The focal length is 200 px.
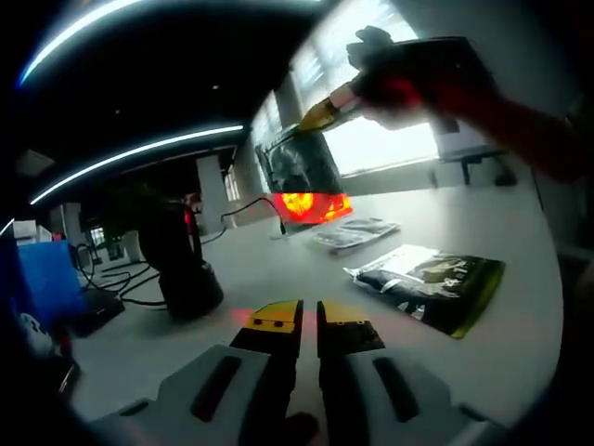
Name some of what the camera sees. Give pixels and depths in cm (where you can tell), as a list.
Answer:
- dark scanner (181, 255): 18.5 cm
- white bench (520, 279)
- dark sheet pack (302, 177): 27.0 cm

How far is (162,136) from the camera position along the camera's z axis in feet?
9.669

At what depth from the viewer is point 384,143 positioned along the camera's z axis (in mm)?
1457

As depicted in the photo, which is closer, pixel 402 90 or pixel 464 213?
pixel 402 90

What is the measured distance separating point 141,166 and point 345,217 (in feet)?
17.367

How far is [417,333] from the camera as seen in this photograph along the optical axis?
104 millimetres

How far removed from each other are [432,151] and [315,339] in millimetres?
1446

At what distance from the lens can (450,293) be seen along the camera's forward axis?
0.404 feet

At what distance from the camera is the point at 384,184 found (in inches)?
60.97

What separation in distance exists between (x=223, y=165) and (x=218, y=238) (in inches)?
206.93

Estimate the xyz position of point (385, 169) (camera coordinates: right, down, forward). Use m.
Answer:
(0.695, -0.380, 1.499)

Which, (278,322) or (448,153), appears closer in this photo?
(278,322)

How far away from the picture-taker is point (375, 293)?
17.3 cm

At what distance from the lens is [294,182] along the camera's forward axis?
0.279m

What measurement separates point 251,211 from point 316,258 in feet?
3.085

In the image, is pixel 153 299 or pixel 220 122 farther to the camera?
pixel 220 122

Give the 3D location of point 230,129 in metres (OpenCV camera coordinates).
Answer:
(-1.556, -1.862, 3.783)

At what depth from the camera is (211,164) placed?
510.6 cm
